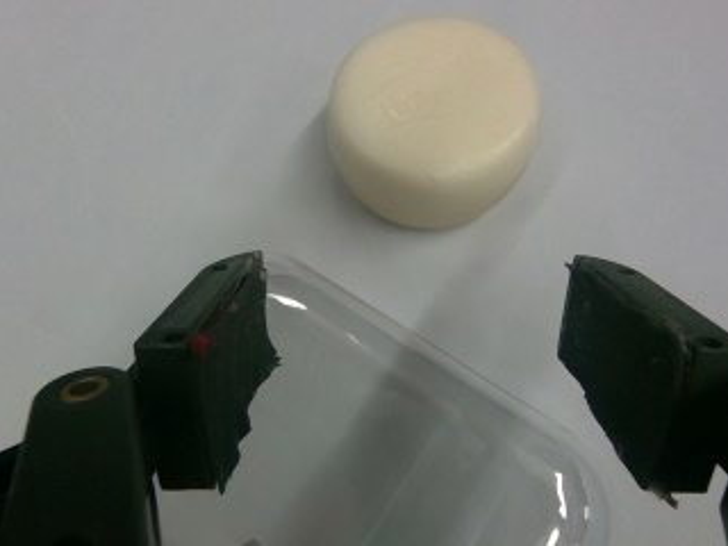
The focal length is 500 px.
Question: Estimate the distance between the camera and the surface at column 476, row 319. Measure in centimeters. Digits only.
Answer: 16.1

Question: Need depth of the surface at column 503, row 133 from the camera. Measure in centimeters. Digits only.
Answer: 14.2

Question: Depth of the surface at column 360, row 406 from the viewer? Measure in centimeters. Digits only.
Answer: 15.5

